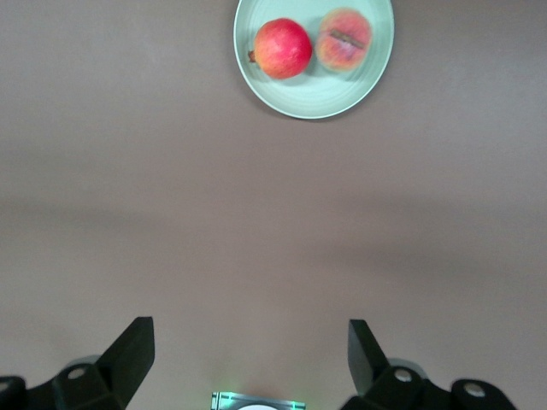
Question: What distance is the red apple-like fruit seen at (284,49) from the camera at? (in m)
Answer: Around 0.443 metres.

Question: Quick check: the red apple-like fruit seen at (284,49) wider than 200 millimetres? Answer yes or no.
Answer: no

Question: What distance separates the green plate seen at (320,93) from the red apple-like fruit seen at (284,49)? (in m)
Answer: roughly 0.095 metres

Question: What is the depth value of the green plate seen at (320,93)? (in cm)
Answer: Maybe 50.8 centimetres.

